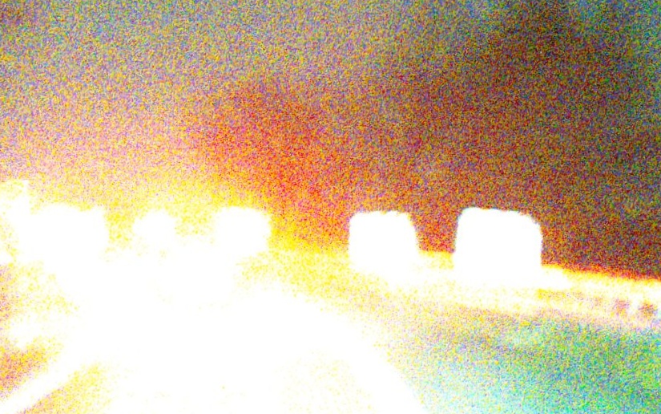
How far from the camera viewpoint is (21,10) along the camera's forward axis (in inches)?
1009

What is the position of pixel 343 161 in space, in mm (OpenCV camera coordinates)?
(414, -1338, 40670)

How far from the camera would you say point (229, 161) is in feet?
182

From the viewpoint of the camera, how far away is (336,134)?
40669 millimetres

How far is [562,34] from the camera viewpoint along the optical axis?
37156 mm

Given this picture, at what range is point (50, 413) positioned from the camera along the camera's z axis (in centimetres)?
1275

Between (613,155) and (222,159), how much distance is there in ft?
74.0

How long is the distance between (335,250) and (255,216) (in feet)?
51.3

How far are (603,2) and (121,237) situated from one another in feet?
98.8

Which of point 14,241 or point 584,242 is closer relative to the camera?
point 584,242

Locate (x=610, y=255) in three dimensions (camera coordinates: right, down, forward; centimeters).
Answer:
(672, 111, 3092)

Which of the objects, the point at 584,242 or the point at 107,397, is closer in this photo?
the point at 107,397

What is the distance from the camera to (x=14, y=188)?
74.5 m

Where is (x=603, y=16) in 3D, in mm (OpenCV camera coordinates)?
(8079, -5351, 38344)

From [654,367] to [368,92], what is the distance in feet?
80.3

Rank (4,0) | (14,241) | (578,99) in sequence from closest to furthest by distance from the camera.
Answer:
(4,0)
(578,99)
(14,241)

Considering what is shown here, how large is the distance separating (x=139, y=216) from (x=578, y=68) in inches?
1168

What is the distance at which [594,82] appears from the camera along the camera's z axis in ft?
128

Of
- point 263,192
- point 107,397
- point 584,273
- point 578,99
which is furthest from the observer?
point 263,192

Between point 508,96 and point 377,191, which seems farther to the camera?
point 377,191

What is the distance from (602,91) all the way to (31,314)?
19893mm

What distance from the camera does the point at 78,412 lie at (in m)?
12.8

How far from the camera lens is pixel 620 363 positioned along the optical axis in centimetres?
1794
